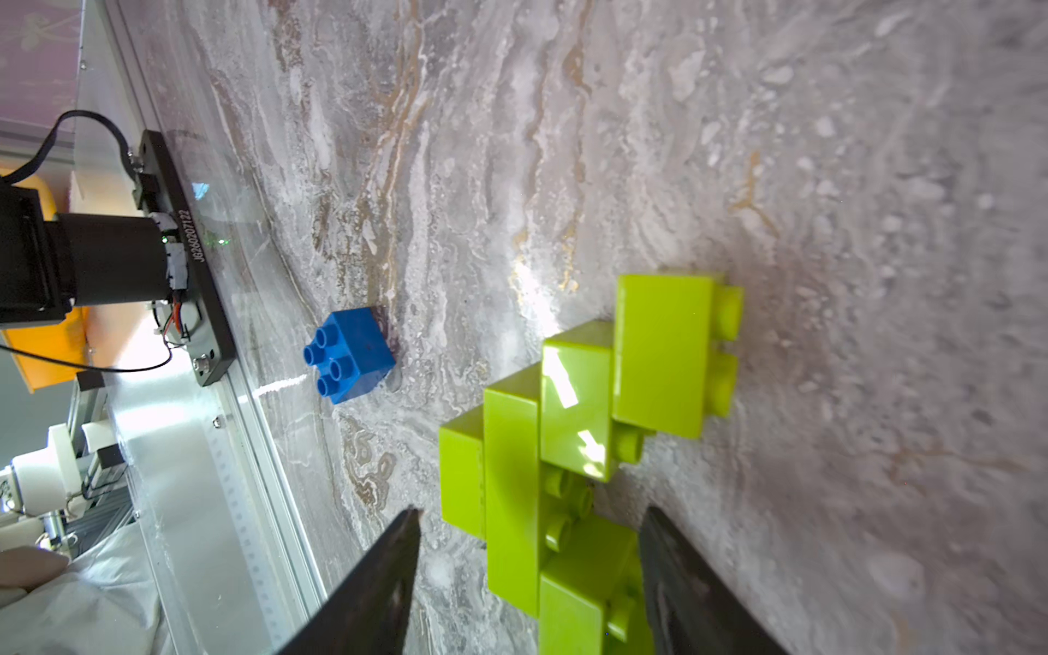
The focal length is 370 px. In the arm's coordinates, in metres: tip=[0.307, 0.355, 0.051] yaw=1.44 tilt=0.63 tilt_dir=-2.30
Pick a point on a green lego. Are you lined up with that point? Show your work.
Green lego: at (573, 430)
Going straight down, the gripper lands at: (543, 511)
Offset right in the picture ≈ 0.010 m
Offset up in the picture ≈ 0.025 m
Picture right, in the arm's axes = (cos(yaw), sin(yaw)) = (cos(1.44), sin(1.44)) = (0.130, 0.991)
Picture up, in the arm's axes = (-sin(yaw), cos(yaw)) = (-0.991, 0.130)
Move = offset right * picture right + offset up * picture up = 0.010 * (0.130, 0.991) + 0.025 * (-0.991, 0.130) = (-0.023, 0.013) m
New position = tip + move = (0.307, 0.355) + (-0.023, 0.013) = (0.284, 0.368) m
Length of the move = sqrt((-0.023)^2 + 0.013^2) = 0.026 m
Lined up (within 0.02 m)? 0.026 >= 0.02, so no
